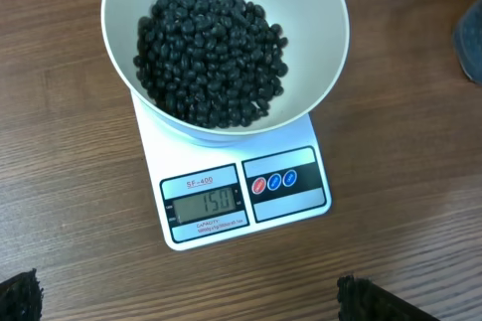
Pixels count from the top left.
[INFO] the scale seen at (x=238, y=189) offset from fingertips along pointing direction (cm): 18
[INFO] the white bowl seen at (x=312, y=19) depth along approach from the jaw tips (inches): 8
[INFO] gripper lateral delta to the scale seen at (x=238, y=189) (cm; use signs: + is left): -3
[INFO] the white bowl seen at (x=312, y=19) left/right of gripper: right
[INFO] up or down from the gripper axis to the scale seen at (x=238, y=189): down
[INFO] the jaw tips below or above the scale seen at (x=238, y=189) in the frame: below
